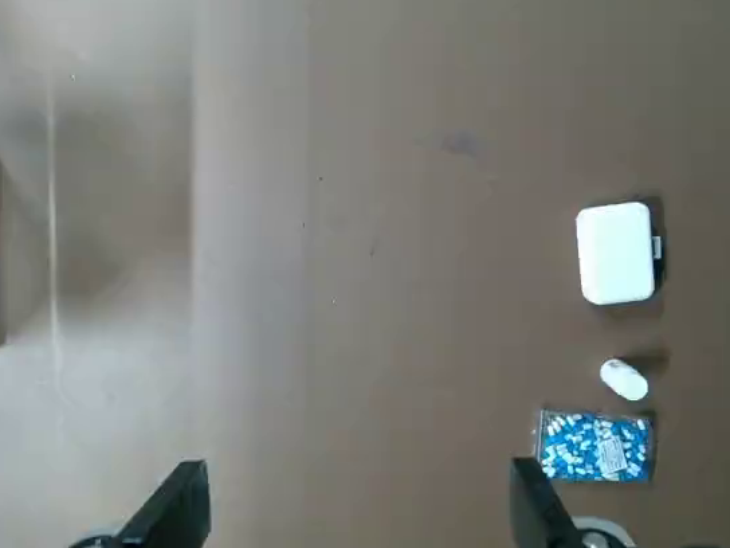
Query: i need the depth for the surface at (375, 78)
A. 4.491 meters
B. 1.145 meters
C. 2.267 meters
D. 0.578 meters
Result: D
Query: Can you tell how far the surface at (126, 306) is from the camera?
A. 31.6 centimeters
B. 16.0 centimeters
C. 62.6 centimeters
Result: C
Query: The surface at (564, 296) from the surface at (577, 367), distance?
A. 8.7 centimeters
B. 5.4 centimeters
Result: A
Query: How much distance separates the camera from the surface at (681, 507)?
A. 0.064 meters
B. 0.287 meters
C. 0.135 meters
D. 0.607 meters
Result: D
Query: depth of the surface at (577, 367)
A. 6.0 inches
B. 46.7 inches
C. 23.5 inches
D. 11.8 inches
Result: C
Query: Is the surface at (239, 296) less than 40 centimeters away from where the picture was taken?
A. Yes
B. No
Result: B
